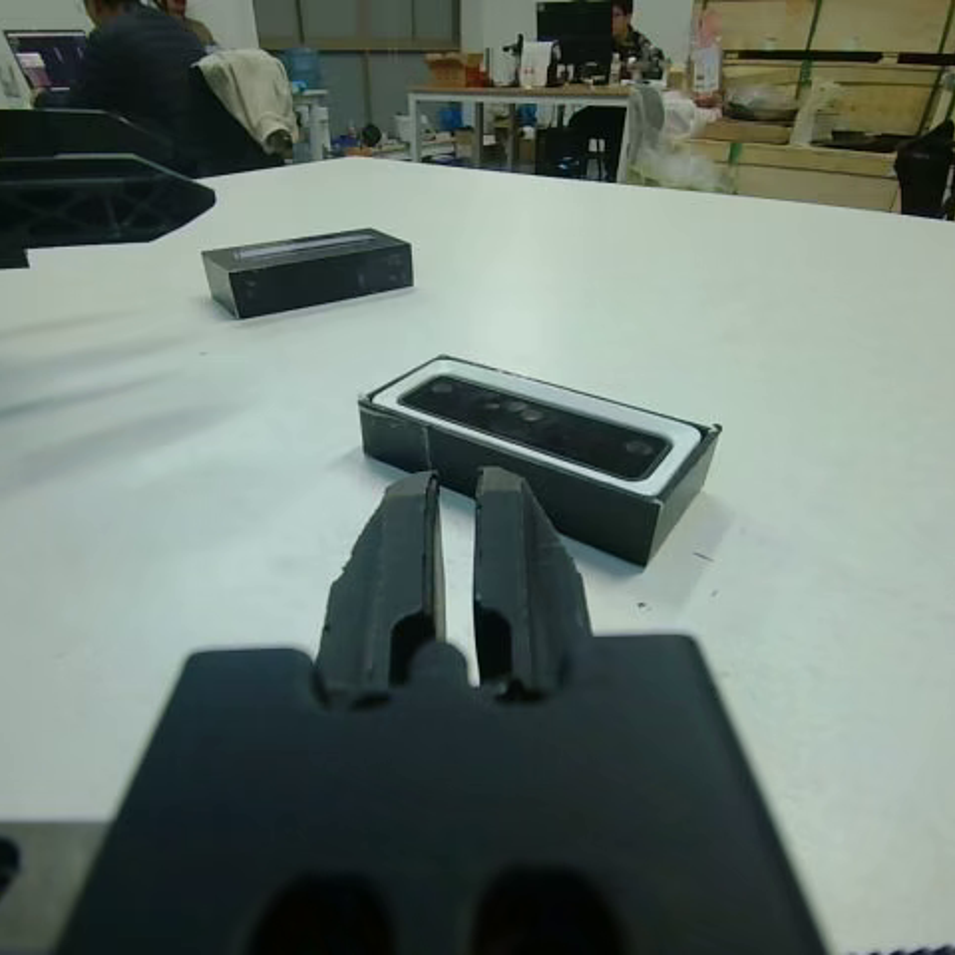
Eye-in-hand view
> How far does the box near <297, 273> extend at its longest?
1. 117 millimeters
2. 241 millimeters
1.
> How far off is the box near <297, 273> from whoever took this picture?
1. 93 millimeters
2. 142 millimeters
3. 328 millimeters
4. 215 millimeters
3.
